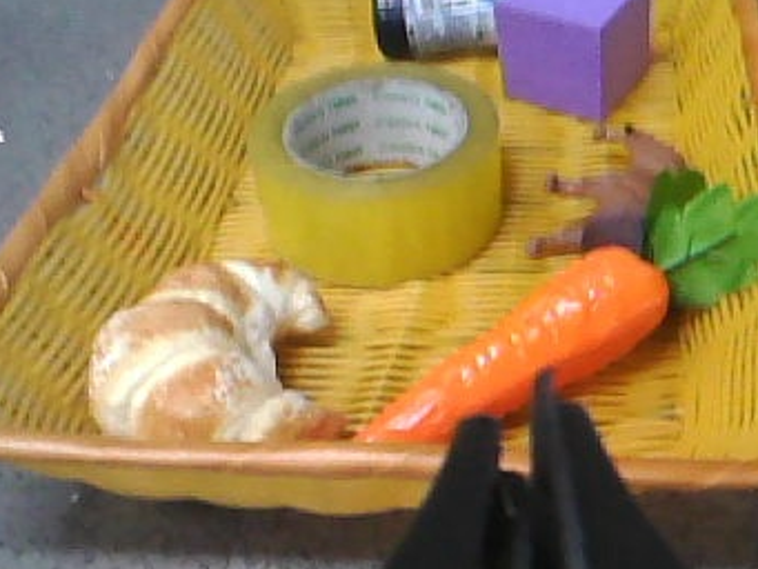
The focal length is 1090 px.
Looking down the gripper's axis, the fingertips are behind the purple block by 42.1 cm.
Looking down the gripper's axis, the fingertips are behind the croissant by 23.1 cm.
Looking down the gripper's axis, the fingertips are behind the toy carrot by 25.2 cm.
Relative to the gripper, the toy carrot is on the right.
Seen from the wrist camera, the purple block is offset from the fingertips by 2.9 cm right.
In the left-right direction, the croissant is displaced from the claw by 10.6 cm left.
